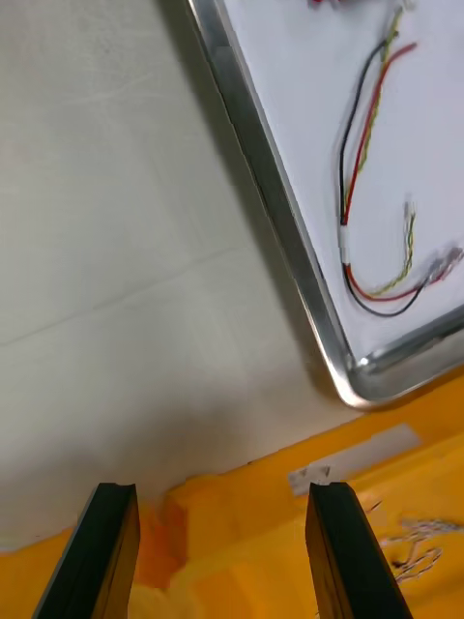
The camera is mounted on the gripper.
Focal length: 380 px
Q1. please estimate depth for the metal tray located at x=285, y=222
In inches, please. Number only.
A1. 8.0

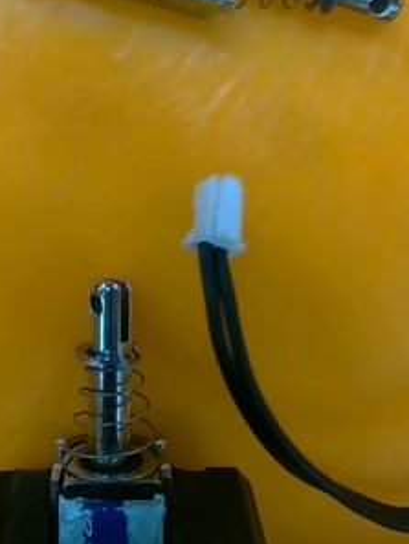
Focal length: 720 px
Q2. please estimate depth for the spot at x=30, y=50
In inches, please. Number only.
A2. 3.6

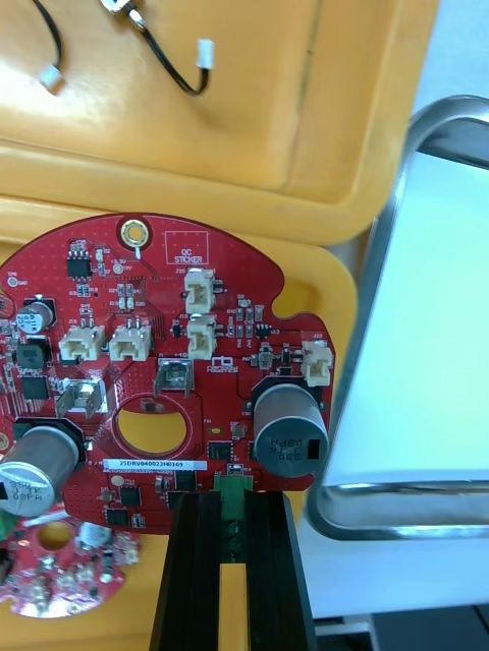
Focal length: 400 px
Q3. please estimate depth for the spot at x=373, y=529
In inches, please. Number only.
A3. 9.9

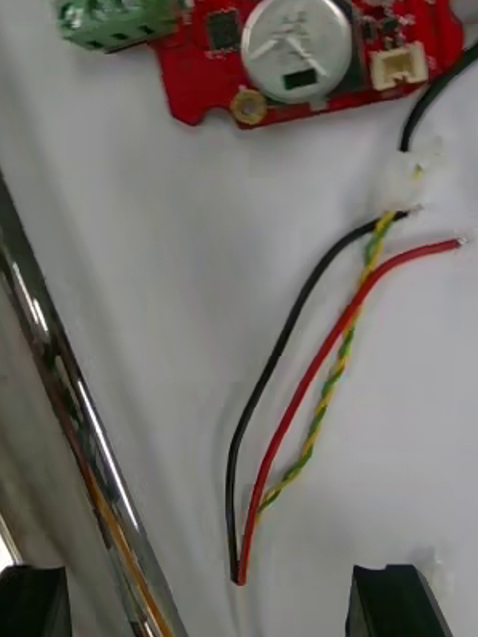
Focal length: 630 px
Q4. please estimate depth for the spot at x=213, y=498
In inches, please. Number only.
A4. 5.9

